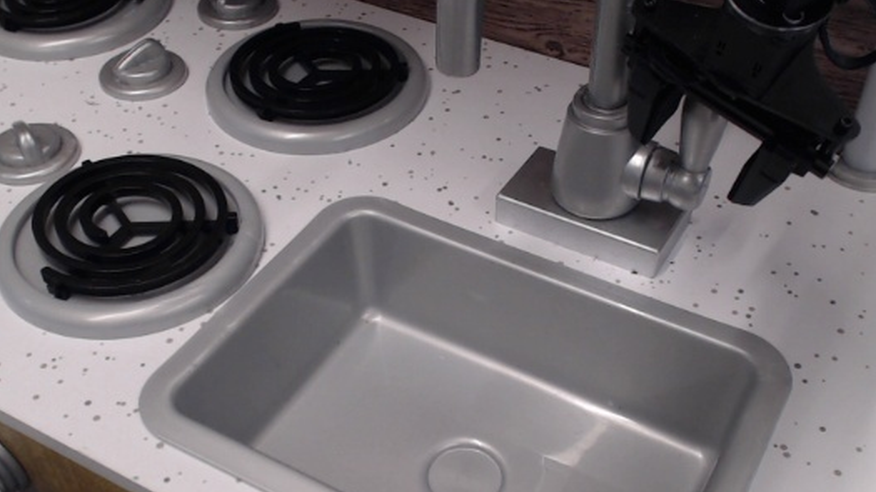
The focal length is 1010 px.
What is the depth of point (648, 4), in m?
0.412
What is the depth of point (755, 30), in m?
0.370
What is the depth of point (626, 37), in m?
0.428
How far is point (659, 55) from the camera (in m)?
0.419
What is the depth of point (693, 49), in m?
0.404
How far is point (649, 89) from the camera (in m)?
0.428
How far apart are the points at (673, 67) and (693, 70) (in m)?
0.008
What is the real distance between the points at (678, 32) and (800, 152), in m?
0.068
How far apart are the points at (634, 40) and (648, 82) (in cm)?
1.9
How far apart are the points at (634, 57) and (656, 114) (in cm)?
3.2
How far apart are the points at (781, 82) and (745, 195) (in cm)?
5.8
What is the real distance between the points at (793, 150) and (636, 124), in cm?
7.6
